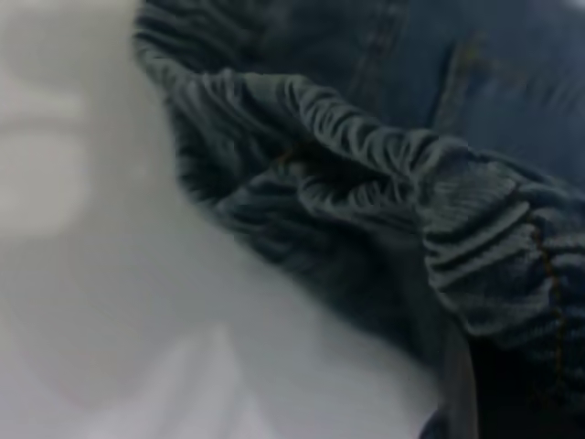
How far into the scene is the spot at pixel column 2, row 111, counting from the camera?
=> 28.3 centimetres.
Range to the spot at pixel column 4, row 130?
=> 28.5 centimetres.
